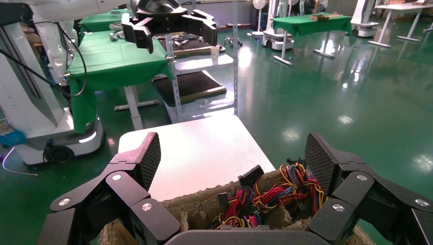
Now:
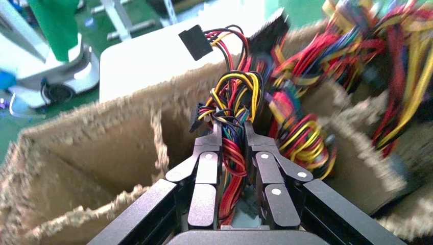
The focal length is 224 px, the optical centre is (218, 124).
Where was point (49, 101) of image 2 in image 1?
[46, 161]
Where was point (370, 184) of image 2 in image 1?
out of view
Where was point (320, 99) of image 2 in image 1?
[276, 216]
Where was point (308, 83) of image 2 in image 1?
[270, 207]
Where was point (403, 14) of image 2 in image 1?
[314, 181]
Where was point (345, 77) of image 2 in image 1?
[292, 204]
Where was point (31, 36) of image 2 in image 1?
[53, 104]
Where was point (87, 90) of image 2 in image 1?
[84, 155]
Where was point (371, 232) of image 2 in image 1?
out of view
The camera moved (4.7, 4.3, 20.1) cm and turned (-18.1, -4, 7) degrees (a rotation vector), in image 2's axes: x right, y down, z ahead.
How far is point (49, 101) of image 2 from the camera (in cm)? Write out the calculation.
Match in image 1: (46, 161)
Lens distortion: small
Corrected for the turn = (46, 161) rotated by (18.1, 4, -7) degrees = (73, 108)
Shift in x = 73 - 49 = 24 px
Pixels from centre = 73 - 218 = -145 px
Depth = (focal length * move right - pixels from centre * move ahead) / shift = (224 * 4.7 - (-145) * 20.1) / 24 = (1052.8 - (-2914.5)) / 24 = 3967.3 / 24 = 165.3 cm
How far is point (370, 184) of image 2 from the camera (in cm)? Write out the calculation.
Match in image 1: out of view, so can't triangulate
Estimated depth ≈ 16.5 cm
